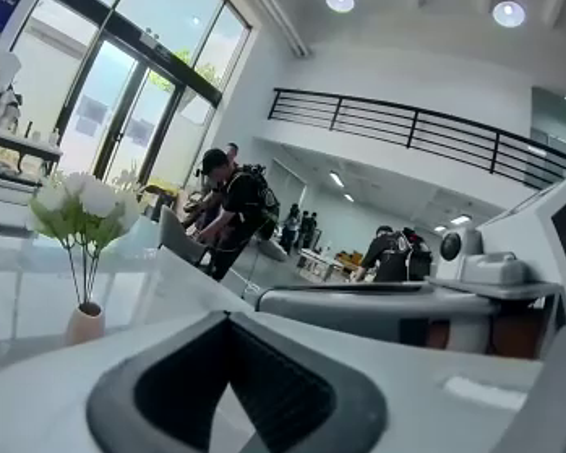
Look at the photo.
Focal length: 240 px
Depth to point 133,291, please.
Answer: about 0.55 m
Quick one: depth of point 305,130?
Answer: about 4.79 m
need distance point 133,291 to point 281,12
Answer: about 5.38 m
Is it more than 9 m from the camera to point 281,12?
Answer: no
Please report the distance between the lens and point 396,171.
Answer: about 4.21 m
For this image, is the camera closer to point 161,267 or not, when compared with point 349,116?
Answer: yes
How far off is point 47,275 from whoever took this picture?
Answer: about 0.39 m
